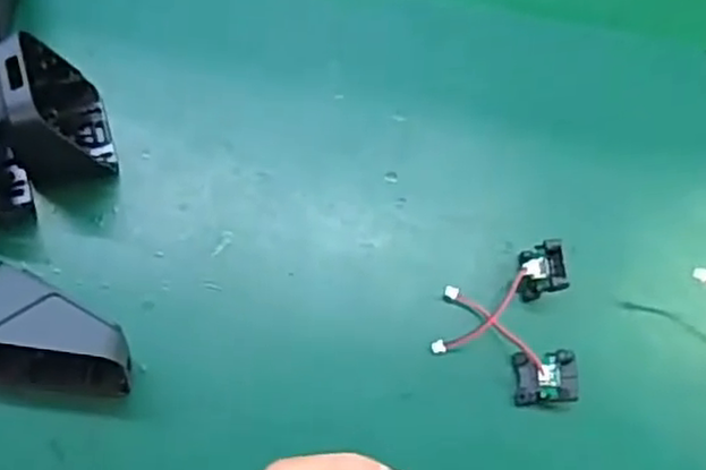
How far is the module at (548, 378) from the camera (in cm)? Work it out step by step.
Endpoints: (513, 377), (578, 377)
Real size ≈ 2.6 cm
Size in pixels = 578 − 513 = 65 px
Focal length ≈ 770 px
Distance = focal length × real size / size in pixels = 770 × 2.6 / 65 = 30.8 cm
